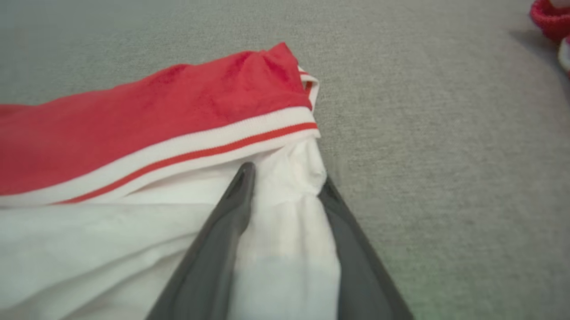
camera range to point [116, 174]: 9.6 centimetres
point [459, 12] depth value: 15.9 centimetres
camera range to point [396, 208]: 8.4 centimetres
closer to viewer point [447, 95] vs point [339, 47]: point [447, 95]
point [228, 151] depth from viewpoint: 9.9 centimetres
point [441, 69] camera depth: 12.3 centimetres
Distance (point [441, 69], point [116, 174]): 17.7 centimetres
